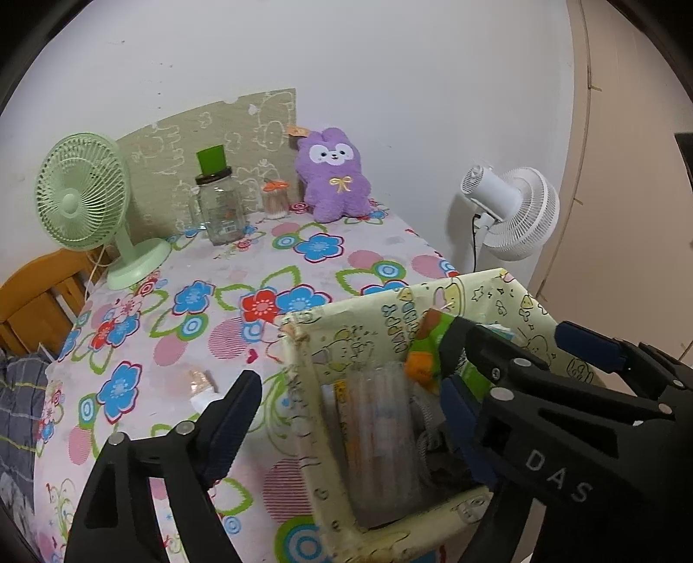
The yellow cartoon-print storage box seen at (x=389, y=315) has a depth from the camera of 8 inches.
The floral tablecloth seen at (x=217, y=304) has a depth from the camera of 13 inches.
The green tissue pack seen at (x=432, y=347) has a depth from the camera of 7 inches.
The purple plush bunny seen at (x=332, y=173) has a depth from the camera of 19 inches.
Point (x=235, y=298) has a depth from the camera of 14 inches.
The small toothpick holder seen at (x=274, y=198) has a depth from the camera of 20 inches.
